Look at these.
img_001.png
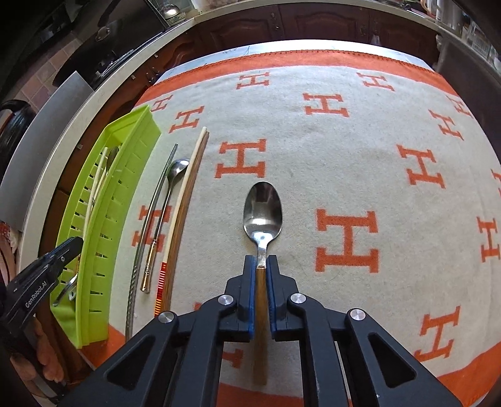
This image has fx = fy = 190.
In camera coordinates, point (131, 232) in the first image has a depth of 173 mm.
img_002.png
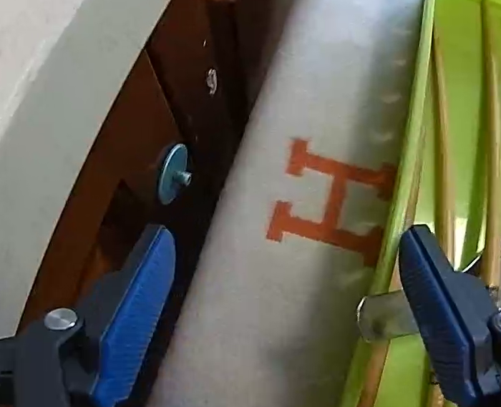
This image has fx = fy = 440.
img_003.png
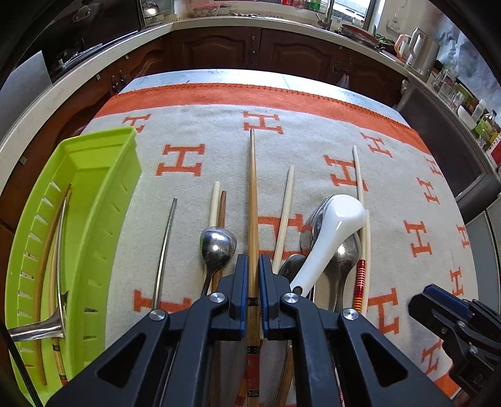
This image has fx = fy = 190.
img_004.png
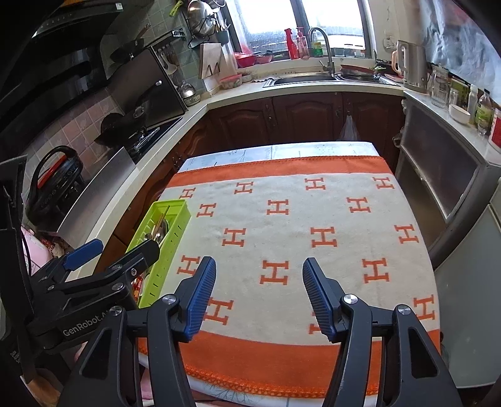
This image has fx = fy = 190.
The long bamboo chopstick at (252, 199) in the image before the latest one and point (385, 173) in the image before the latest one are 187 mm apart.
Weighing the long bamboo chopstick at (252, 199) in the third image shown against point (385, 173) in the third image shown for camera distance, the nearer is the long bamboo chopstick at (252, 199) in the third image shown.
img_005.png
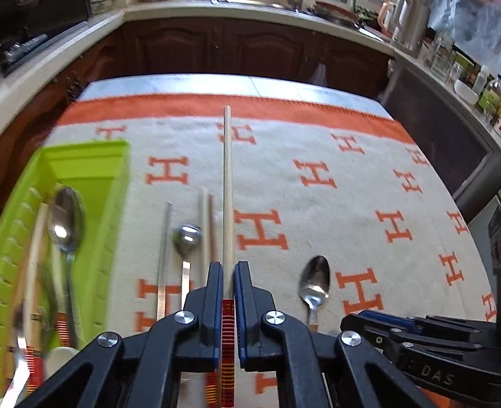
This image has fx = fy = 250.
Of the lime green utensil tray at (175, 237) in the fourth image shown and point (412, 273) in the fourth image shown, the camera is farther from the lime green utensil tray at (175, 237) in the fourth image shown.
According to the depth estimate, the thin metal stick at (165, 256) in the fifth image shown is 199 mm from the camera.
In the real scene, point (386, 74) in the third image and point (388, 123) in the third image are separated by 676 mm, point to point.
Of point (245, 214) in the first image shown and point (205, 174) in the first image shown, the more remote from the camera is point (205, 174) in the first image shown.
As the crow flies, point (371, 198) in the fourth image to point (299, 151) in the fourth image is 271 mm.
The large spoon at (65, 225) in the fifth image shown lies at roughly 174 mm from the camera.
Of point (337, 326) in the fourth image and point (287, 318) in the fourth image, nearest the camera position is point (337, 326) in the fourth image.
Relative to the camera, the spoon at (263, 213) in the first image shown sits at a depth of 142 mm.
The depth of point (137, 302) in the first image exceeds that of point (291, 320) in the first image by 71 mm.
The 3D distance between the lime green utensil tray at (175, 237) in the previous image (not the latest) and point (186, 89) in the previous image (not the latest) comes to 1025 mm.
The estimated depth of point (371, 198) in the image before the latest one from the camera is 373 mm.
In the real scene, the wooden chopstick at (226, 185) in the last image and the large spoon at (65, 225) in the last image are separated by 156 mm, point to point.
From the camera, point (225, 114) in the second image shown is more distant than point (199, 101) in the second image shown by 55 mm.
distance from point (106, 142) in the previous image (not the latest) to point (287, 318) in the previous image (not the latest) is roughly 941 mm
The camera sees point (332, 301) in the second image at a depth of 163 mm.
